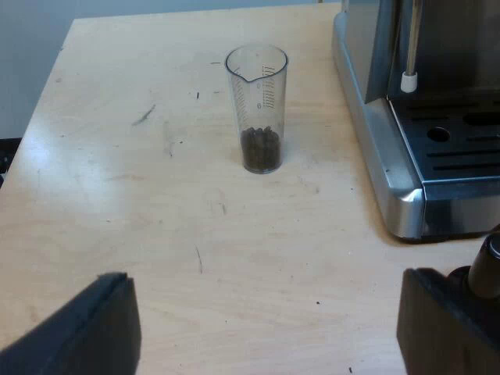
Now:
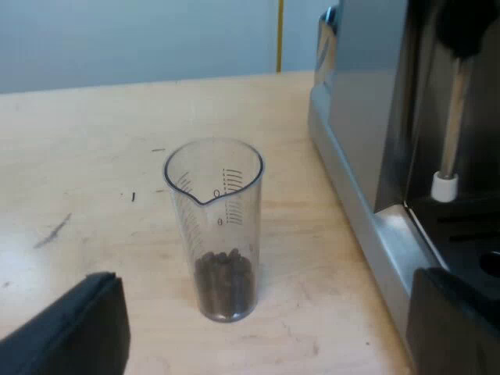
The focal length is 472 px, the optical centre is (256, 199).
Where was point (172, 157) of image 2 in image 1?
[230, 54]
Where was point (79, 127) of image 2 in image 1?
[155, 44]
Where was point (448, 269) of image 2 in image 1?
[405, 137]
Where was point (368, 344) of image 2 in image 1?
[352, 189]
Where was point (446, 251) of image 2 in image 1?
[407, 126]
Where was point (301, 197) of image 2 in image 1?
[320, 99]
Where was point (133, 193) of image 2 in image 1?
[198, 93]
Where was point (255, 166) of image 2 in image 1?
[283, 61]
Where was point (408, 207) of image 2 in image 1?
[388, 99]
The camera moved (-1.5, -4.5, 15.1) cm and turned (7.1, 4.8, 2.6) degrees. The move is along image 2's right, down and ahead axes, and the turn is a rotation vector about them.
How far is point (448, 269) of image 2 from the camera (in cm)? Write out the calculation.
Match in image 1: (405, 137)
Lens distortion: small
Corrected for the turn = (405, 137) rotated by (-7.1, -4.8, -2.6) degrees = (360, 191)
Disparity in x = 360 - 448 = -88 px
Pixels from centre = 360 - 256 = 104 px
Depth = (focal length * move right - pixels from centre * move ahead) / disparity = (472 * (-1.5) - 104 * 15.1) / (-88) = (-708 - 1570.4) / (-88) = -2278.4 / (-88) = 25.9 cm
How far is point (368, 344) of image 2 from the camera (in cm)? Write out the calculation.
Match in image 1: (352, 189)
Lens distortion: small
Corrected for the turn = (352, 189) rotated by (-7.1, -4.8, -2.6) degrees = (312, 244)
Disparity in y = 244 - 344 = -100 px
Pixels from centre = 244 - 199 = 45 px
Depth = (focal length * move down - pixels from centre * move ahead) / disparity = (472 * (-4.5) - 45 * 15.1) / (-100) = (-2124 - 679.5) / (-100) = -2803.5 / (-100) = 28.0 cm
